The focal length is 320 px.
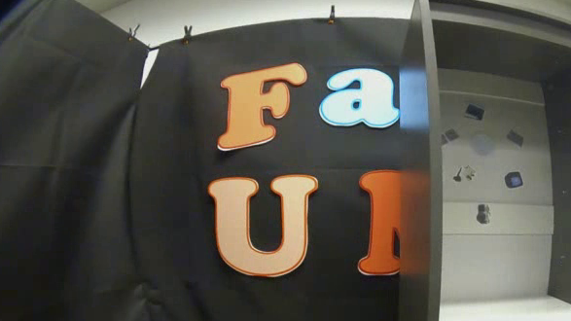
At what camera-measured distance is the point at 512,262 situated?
0.511 meters

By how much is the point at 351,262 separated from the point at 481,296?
1.156 ft

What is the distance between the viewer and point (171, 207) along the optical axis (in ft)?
3.142

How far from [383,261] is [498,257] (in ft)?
0.987

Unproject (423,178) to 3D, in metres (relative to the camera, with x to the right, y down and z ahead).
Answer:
(0.184, 0.023, 0.384)

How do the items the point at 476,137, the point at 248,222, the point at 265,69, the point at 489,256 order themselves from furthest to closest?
the point at 265,69, the point at 248,222, the point at 476,137, the point at 489,256

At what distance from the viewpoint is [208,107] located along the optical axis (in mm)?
1029

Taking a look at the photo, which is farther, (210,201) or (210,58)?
(210,58)

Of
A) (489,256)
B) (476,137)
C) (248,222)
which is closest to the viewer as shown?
(489,256)

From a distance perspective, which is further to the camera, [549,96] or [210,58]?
[210,58]

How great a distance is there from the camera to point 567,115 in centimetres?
48.2

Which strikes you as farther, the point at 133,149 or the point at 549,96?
the point at 133,149

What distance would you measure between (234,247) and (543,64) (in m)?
0.977

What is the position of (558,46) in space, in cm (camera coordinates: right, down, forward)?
(46.2, -29.9, 37.9)

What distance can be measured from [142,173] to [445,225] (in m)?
0.904

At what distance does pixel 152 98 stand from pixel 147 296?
74.1cm

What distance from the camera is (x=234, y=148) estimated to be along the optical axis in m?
0.956

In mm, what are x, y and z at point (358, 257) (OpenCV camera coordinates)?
(188, 287, 752)

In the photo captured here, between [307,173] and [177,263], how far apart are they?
1.739 ft

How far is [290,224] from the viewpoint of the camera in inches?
32.67

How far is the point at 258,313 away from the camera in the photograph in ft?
2.655

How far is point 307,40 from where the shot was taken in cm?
102.5

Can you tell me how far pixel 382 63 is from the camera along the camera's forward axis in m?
0.939
